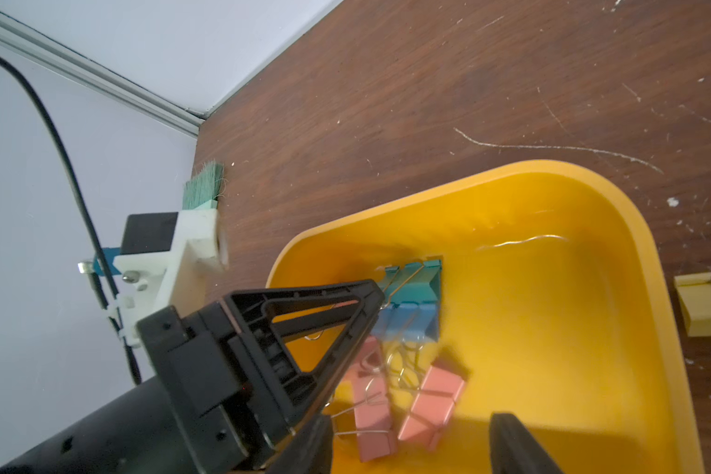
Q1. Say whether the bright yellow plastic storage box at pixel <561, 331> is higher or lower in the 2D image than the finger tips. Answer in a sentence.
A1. In the 2D image, the bright yellow plastic storage box at pixel <561, 331> appears higher than the finger tips.

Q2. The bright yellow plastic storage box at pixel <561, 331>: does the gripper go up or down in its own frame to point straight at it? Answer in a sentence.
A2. To aim directly at the bright yellow plastic storage box at pixel <561, 331>, the end effector must shift, in its own frame, down.

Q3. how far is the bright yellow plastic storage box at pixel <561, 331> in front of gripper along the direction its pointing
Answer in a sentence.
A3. The forward offset of the bright yellow plastic storage box at pixel <561, 331> from the gripper's fingertips along the approach axis is 81 mm.

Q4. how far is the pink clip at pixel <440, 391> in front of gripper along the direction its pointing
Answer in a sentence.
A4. The forward offset of the pink clip at pixel <440, 391> from the gripper's fingertips along the approach axis is 81 mm.

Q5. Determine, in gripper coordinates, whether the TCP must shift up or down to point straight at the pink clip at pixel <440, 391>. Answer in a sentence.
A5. In the gripper's own frame, pointing straight at the pink clip at pixel <440, 391> requires the gripper to move down.

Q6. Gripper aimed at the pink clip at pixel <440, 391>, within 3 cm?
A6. no

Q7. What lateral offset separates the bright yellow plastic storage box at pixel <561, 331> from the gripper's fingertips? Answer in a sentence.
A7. Seen from the wrist camera, the bright yellow plastic storage box at pixel <561, 331> is offset from the fingertips by 94 mm to the right.

